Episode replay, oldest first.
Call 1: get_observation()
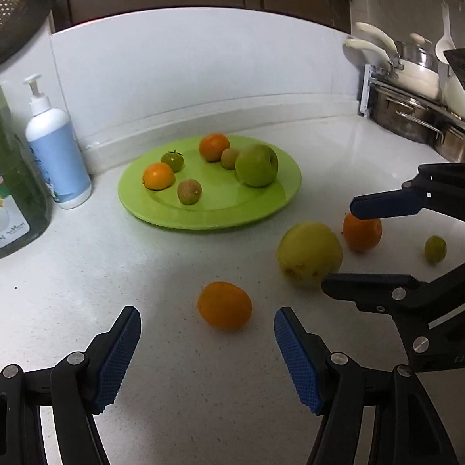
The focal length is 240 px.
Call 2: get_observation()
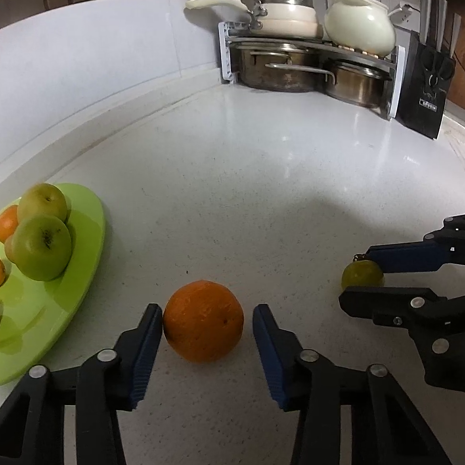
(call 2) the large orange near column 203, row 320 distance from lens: 104 mm
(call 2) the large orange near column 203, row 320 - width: 39 mm
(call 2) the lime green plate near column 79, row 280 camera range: 148 mm
